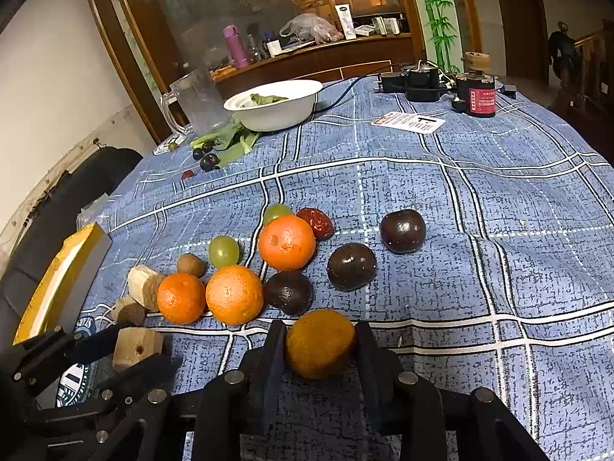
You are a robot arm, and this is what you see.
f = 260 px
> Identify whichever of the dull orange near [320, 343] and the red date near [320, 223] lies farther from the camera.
The red date.
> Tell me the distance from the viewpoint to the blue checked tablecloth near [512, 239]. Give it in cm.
13.8 centimeters.
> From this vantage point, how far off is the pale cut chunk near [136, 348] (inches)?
4.9 inches.
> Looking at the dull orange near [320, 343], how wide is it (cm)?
2.8 centimeters.
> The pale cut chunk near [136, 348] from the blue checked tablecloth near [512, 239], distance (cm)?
25.2 centimeters.
